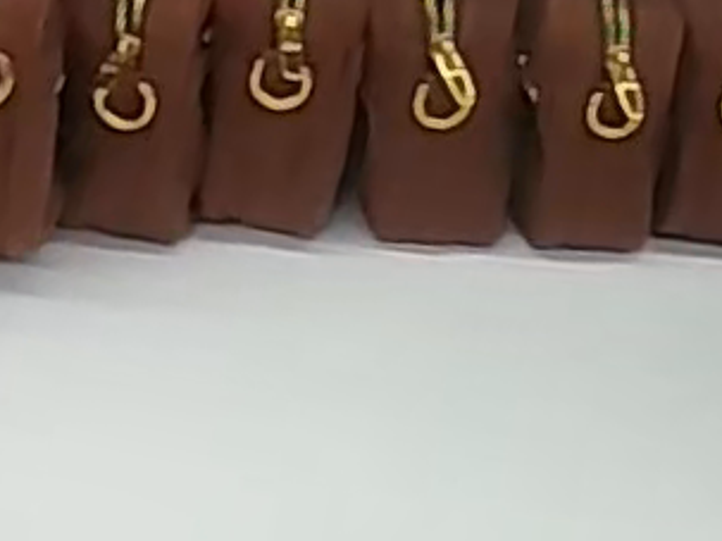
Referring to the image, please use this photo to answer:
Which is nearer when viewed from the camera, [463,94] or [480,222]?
[463,94]

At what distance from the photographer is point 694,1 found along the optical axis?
60.6cm

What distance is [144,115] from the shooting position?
57.7cm

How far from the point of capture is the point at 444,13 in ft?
1.936

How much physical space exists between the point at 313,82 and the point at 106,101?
81 mm

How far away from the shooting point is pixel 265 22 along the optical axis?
57.4 centimetres

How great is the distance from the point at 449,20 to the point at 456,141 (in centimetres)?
6.0

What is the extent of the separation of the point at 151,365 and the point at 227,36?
133 millimetres

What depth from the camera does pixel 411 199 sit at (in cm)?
63.8

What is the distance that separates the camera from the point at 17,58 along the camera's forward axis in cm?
53.1

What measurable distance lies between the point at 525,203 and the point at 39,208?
0.206 m

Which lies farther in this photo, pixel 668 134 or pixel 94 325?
pixel 668 134

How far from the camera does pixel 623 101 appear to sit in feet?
1.933

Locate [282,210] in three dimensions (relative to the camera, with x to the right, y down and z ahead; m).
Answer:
(-0.034, -0.025, 0.627)

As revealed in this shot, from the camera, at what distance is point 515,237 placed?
65.6 centimetres

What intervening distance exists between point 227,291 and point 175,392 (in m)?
0.054

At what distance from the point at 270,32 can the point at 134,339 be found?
0.130 m

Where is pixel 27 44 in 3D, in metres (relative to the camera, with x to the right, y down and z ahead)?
(-0.121, -0.082, 0.532)

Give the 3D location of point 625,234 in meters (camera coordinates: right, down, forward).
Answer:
(0.116, -0.016, 0.643)

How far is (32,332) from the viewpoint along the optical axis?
562 mm
